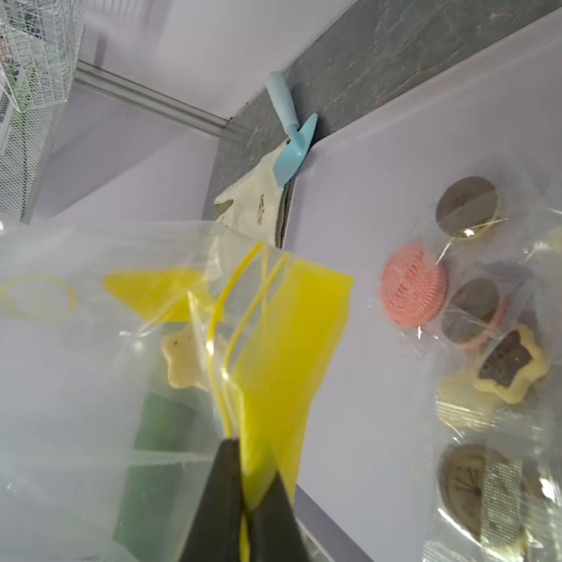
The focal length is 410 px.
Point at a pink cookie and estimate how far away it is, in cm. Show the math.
Location: (411, 291)
Endpoints: (386, 312), (435, 263)
Span in pixels = √((435 − 386)² + (312 − 263)²) = 69 px
True span ≈ 4.1 cm
Depth = focal length × true span / span in pixels = 410 × 4.1 / 69 = 24.4 cm
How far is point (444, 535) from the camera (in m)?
0.183
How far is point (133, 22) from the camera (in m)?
0.593
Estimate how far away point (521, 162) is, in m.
0.193
